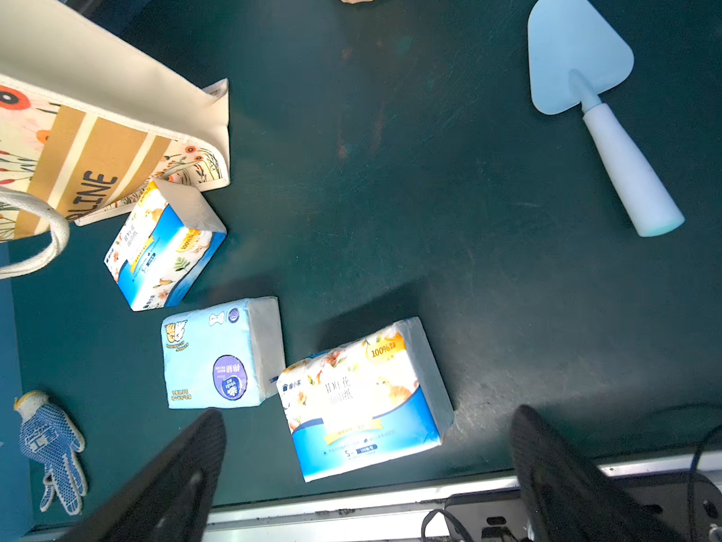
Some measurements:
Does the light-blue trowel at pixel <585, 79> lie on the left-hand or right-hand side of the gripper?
right

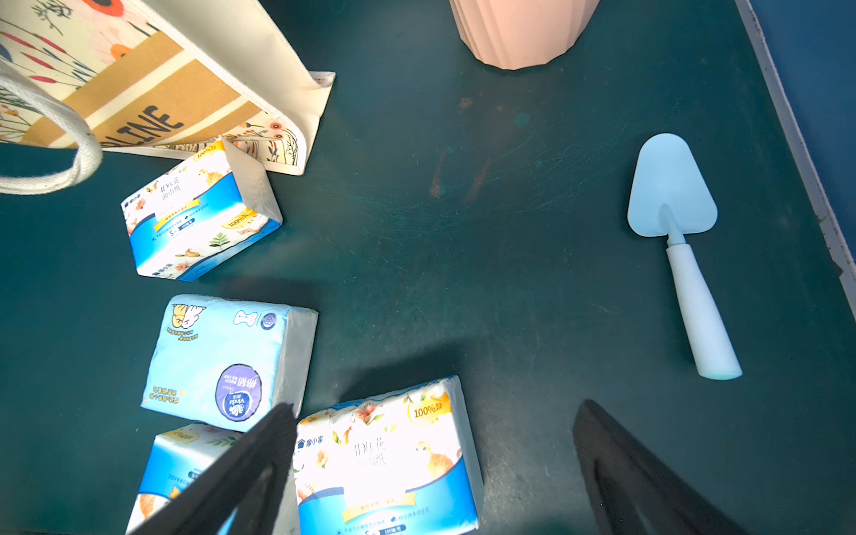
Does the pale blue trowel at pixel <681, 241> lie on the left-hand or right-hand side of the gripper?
right

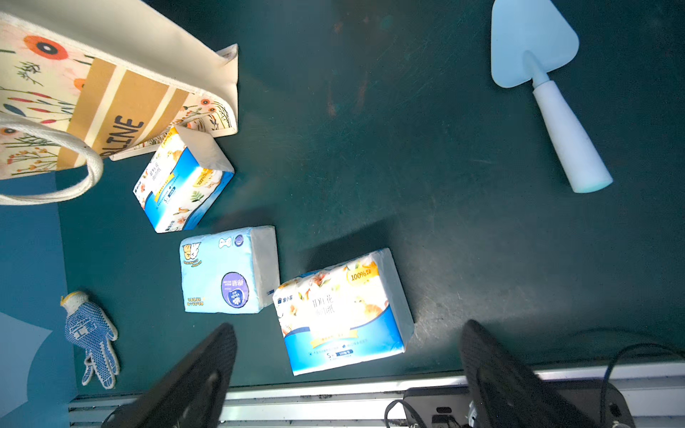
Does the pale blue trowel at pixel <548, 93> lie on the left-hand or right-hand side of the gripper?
right

